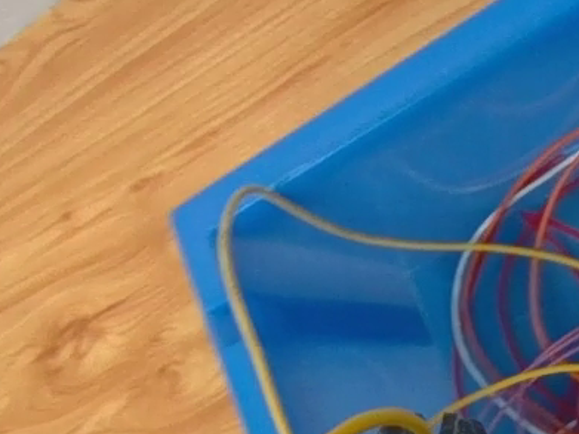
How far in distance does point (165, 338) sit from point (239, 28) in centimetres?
13.2

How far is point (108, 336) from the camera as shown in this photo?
42.9 cm

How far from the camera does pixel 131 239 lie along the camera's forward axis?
1.406 feet

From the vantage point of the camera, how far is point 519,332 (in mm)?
317

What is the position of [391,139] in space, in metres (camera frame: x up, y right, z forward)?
(0.019, 0.027, 0.246)

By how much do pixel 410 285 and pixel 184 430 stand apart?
12.6 centimetres

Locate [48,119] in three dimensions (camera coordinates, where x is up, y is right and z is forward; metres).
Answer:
(0.043, -0.108, 0.466)

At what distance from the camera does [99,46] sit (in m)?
0.45

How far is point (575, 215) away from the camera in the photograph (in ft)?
1.01

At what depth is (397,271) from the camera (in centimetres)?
33.2

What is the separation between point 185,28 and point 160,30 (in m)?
0.01

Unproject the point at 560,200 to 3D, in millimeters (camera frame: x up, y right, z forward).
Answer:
(6, 90, 310)

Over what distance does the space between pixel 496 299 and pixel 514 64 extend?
115mm

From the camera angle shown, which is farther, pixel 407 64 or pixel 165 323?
pixel 165 323

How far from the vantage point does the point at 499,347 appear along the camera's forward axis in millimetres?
321

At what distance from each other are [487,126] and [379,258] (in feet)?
0.26

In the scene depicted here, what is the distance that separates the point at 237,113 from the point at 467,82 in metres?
0.18

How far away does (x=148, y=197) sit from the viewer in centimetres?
42.6

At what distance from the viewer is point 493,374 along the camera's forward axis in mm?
319
